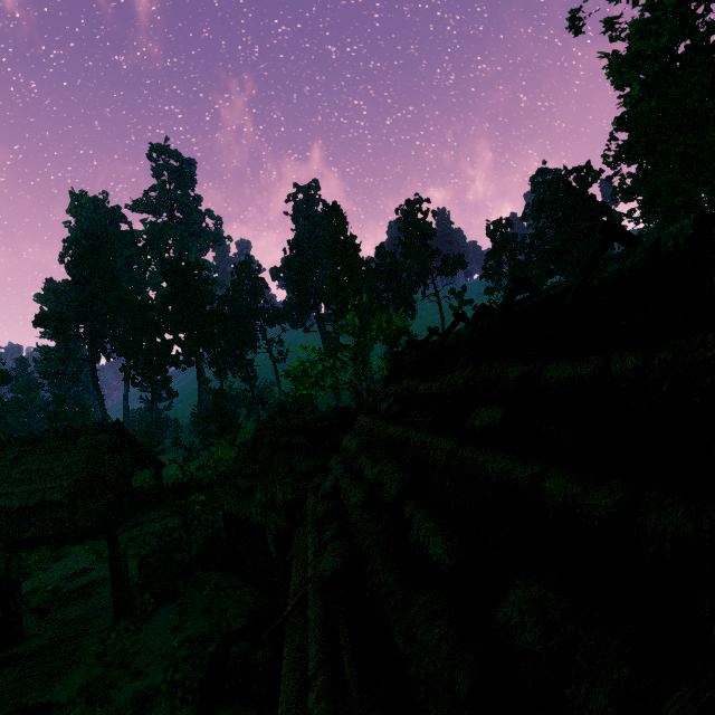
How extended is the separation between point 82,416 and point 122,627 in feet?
208

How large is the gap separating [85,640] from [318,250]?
208ft

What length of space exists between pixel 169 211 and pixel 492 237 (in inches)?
2559

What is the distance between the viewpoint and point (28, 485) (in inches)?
1024

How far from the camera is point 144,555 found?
14.2m

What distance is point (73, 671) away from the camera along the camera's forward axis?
10930 mm

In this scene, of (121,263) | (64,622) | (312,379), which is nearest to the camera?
(64,622)

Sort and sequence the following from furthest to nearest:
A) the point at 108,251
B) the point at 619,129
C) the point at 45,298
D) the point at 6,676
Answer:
the point at 45,298
the point at 108,251
the point at 619,129
the point at 6,676

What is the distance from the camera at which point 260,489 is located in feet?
40.3

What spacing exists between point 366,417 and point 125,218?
278 feet

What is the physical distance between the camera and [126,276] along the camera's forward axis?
71.6m

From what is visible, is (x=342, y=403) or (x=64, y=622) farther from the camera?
(x=342, y=403)

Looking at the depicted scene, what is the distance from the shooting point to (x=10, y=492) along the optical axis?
2592 centimetres

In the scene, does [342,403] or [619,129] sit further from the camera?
[342,403]

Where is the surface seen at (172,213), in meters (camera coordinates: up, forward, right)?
(29.67, 73.88, -38.21)

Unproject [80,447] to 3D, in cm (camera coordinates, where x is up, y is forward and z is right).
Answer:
(-702, 2791, -2158)

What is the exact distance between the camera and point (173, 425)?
71562 mm

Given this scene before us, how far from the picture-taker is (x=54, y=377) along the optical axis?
168ft

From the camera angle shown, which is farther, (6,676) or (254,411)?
(254,411)

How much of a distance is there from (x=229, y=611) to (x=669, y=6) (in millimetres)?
47865

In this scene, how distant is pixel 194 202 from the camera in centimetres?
7562

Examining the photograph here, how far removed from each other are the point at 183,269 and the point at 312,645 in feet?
196

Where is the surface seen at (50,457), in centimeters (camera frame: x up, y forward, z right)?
(-773, 2762, -2370)
